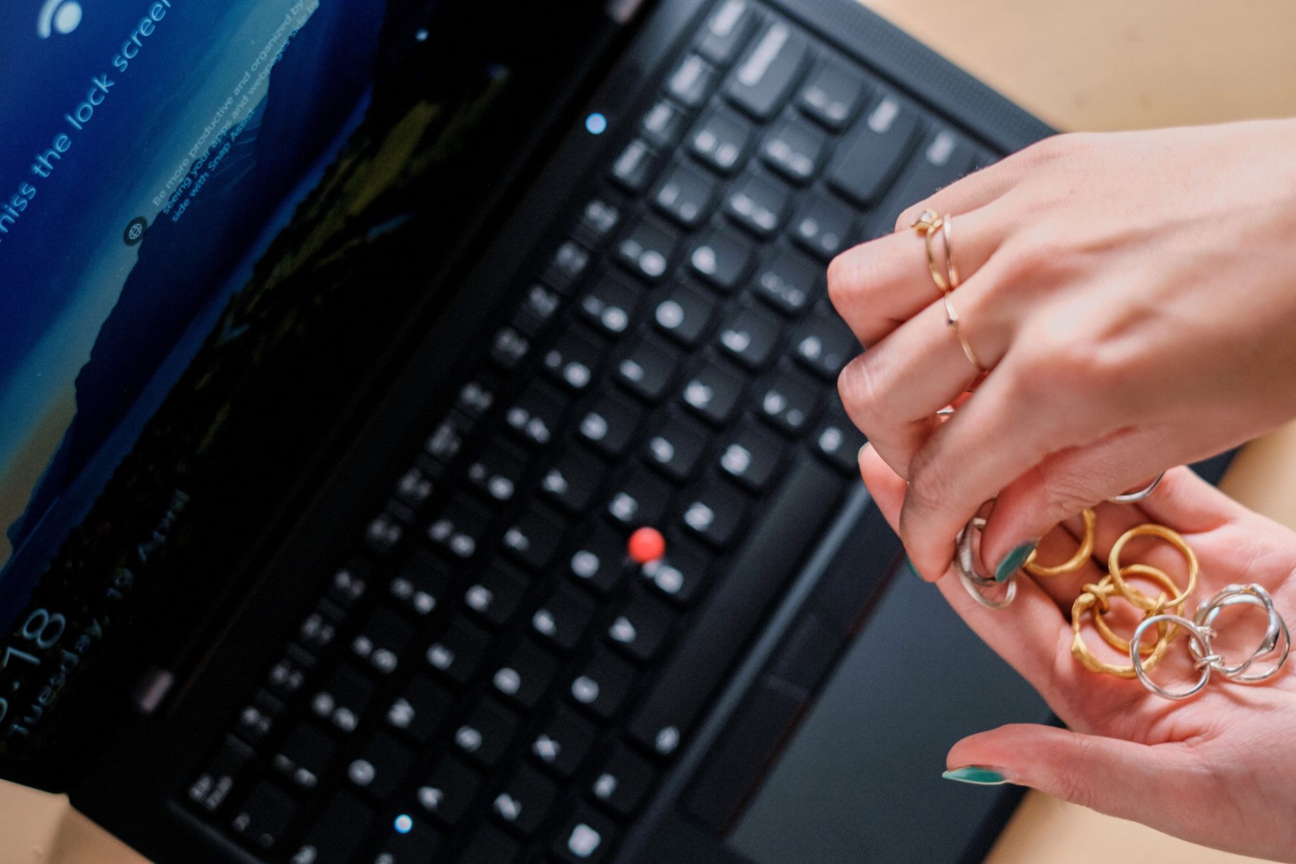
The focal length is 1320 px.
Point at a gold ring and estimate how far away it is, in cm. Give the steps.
Pixel: (1078, 640)
Edges: (1074, 603), (1151, 667)
Size in the image = √((1151 - 1074)² + (667 - 603)²) = 100 px
True size ≈ 2.3 cm
Distance from the camera = focal length · true size / size in the image = 1320 · 2.3 / 100 = 30.4 cm
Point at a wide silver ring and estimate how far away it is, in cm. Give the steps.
Pixel: (975, 577)
Edges: (959, 531), (996, 608)
Size in the image = √((996 - 959)² + (608 - 531)²) = 85 px
True size ≈ 1.9 cm
Distance from the camera = focal length · true size / size in the image = 1320 · 1.9 / 85 = 29.5 cm
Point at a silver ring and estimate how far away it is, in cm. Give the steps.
Pixel: (1193, 639)
Edges: (1140, 623), (1203, 687)
Size in the image = √((1203 - 1140)² + (687 - 623)²) = 90 px
True size ≈ 2.0 cm
Distance from the camera = focal length · true size / size in the image = 1320 · 2.0 / 90 = 29.3 cm
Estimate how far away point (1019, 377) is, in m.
0.25
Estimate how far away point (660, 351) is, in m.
0.32
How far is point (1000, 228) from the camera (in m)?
0.26
